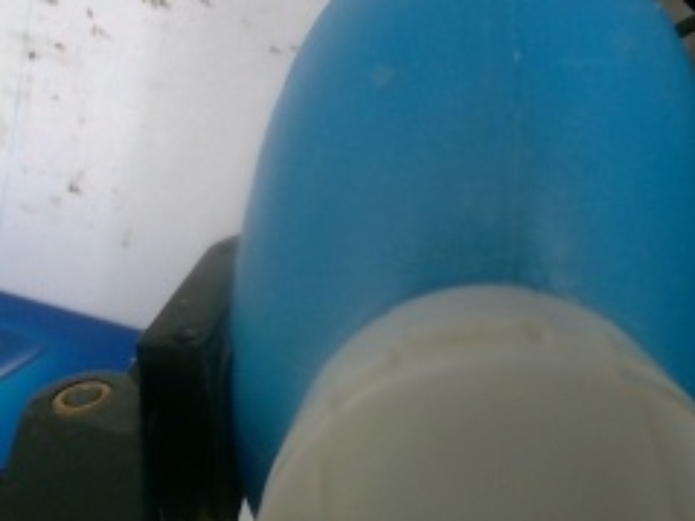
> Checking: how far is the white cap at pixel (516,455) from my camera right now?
~5.0 centimeters
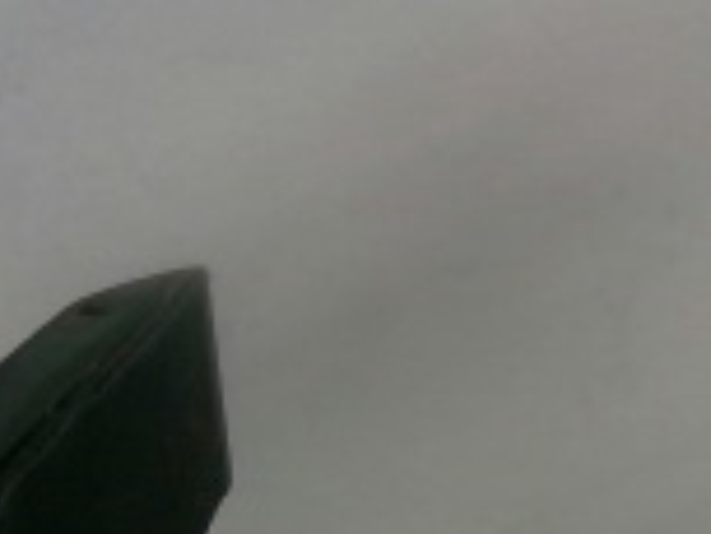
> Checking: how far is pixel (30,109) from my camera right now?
~17.7 centimeters
